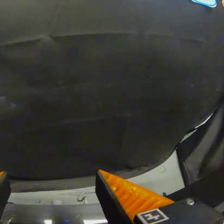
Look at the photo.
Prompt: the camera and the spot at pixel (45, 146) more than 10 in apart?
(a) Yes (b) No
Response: (a) Yes

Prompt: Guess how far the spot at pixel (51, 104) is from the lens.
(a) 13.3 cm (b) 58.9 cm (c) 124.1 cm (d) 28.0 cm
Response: (b) 58.9 cm

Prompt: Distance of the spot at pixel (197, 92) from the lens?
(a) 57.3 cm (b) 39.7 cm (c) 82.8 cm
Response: (c) 82.8 cm

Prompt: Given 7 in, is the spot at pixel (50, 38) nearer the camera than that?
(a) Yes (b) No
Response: (b) No

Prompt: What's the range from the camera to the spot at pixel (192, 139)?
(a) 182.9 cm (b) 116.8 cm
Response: (b) 116.8 cm

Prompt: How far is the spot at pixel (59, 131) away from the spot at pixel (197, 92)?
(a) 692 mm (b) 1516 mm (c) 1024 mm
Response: (a) 692 mm

